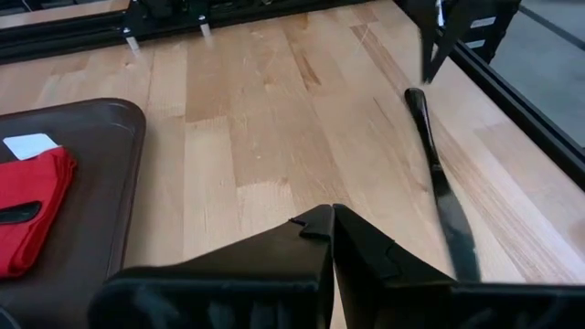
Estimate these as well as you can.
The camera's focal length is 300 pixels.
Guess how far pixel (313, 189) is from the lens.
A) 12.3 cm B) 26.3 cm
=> B) 26.3 cm
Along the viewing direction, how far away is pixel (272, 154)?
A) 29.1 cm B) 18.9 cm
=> A) 29.1 cm
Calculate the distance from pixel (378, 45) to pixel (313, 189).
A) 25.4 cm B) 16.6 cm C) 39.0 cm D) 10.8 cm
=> A) 25.4 cm
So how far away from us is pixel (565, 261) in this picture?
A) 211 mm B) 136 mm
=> A) 211 mm
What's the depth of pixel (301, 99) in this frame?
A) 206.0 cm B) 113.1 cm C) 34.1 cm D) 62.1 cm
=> C) 34.1 cm
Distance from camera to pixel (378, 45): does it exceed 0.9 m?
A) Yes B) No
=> B) No
